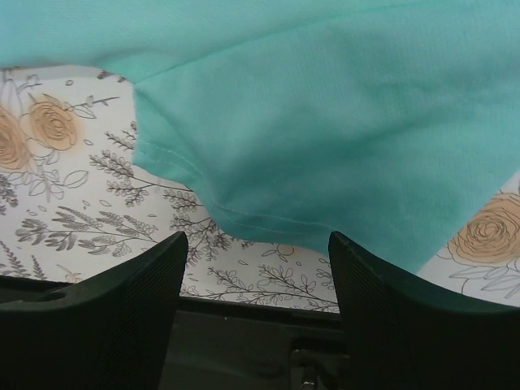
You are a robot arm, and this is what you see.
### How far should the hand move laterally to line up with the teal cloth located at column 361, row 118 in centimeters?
right by 4.2cm

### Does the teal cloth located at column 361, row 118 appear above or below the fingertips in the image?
above

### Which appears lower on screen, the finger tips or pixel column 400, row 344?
pixel column 400, row 344

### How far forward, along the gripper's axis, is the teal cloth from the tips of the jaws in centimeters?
2.5cm

